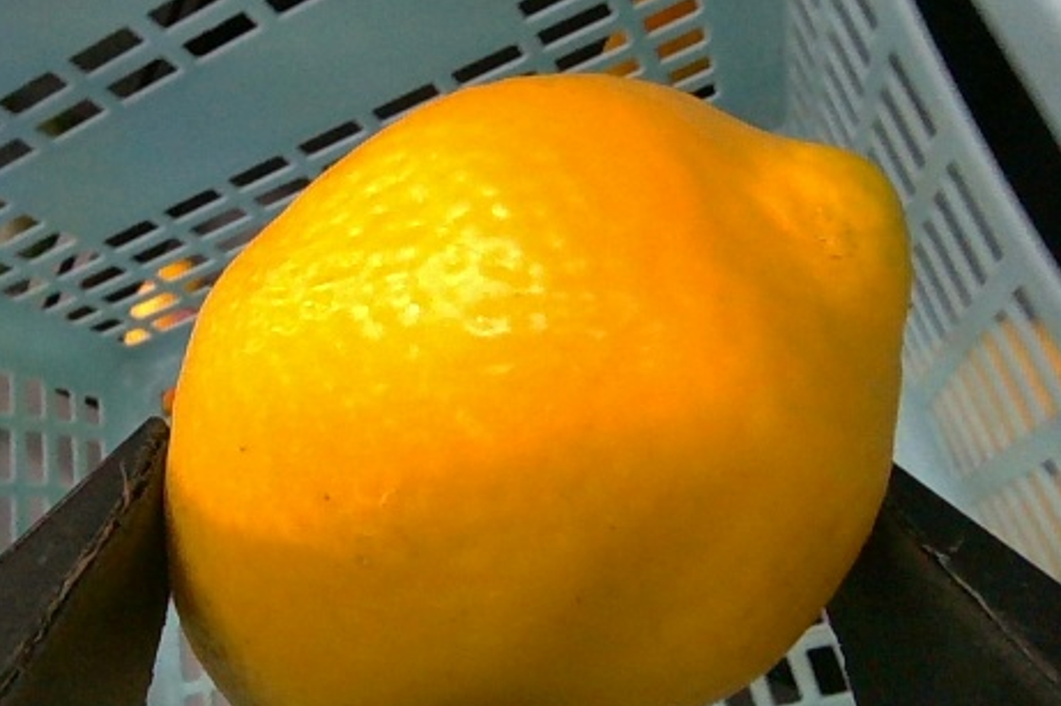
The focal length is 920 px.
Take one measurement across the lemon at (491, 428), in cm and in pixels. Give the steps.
Real span ≈ 6.5 cm
Endpoints: (174, 393), (888, 473)
Span in the image = √((888 − 174)² + (473 − 393)²) = 718 px
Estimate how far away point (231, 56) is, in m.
0.269
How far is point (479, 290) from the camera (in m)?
0.072
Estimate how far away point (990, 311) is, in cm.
18.7
